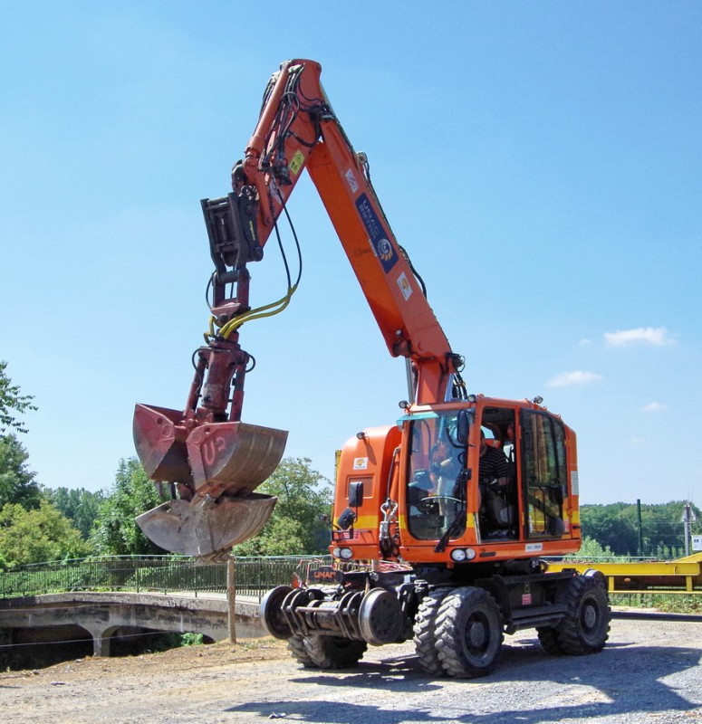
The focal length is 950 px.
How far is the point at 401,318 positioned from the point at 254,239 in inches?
144

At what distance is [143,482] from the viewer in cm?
4619

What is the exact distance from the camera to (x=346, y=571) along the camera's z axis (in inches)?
490

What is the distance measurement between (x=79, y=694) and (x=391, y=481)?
435 cm

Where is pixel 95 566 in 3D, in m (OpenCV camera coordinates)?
(-9.19, 7.38, 34.31)

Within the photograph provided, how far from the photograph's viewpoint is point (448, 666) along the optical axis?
10.1m

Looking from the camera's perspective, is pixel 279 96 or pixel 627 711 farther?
pixel 279 96

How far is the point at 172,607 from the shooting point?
27.1 m

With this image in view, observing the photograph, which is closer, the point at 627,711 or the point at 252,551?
the point at 627,711

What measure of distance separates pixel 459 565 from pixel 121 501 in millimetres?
37913

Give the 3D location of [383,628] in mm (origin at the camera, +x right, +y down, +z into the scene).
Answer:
(352, 2883, 10312)

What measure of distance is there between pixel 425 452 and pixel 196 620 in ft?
54.1

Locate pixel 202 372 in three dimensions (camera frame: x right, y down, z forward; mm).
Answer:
(-1359, 95, 8727)

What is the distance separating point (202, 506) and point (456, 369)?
5.89m

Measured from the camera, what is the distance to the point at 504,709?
8.50m

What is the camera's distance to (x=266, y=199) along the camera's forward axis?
10242 millimetres

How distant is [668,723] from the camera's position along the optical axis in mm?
7695

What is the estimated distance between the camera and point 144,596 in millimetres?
28688

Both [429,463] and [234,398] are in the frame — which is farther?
[429,463]

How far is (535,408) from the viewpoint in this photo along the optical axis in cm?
1210

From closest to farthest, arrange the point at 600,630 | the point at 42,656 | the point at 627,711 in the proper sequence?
the point at 627,711, the point at 600,630, the point at 42,656

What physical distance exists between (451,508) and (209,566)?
18920 mm

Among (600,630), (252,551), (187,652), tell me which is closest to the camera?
(600,630)
